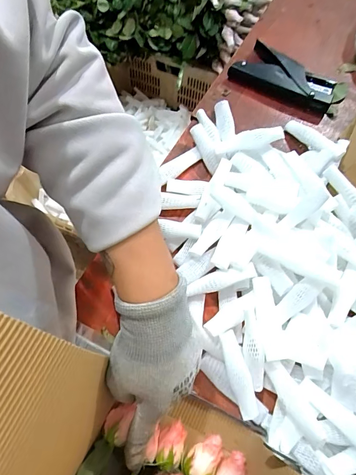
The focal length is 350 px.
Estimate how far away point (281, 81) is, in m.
0.502
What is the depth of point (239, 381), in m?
0.358
